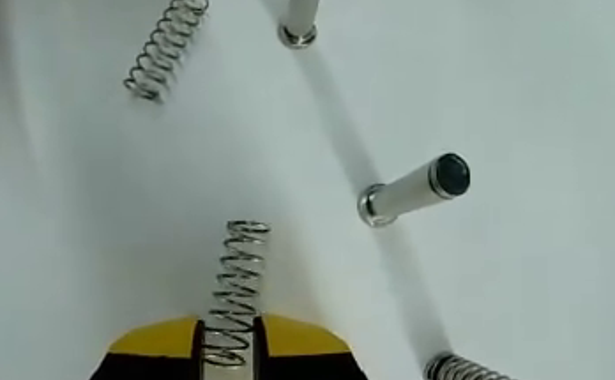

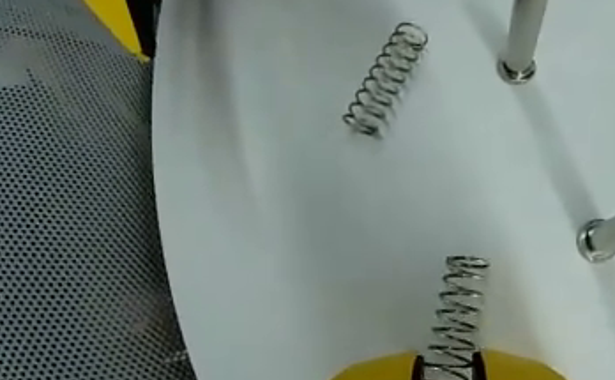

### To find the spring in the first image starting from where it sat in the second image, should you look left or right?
left

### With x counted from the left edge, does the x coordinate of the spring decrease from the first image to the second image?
no

